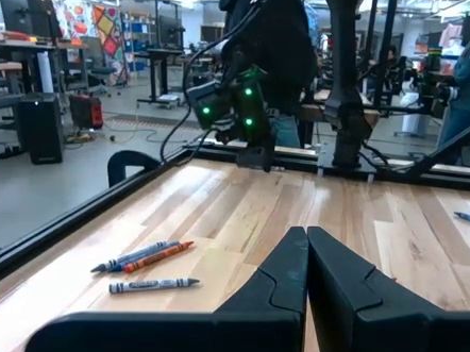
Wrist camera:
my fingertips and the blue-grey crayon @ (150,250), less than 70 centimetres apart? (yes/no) yes
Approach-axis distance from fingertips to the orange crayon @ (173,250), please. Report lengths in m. about 0.282 metres
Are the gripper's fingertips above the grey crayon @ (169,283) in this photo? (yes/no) yes
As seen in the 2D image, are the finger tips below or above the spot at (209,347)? above
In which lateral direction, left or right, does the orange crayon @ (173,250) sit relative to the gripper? left
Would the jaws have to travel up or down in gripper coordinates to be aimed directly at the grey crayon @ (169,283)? down
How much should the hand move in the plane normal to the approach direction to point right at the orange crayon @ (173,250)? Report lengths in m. 0.141 metres to the left, then 0.170 metres down
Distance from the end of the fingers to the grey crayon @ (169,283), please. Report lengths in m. about 0.305 metres
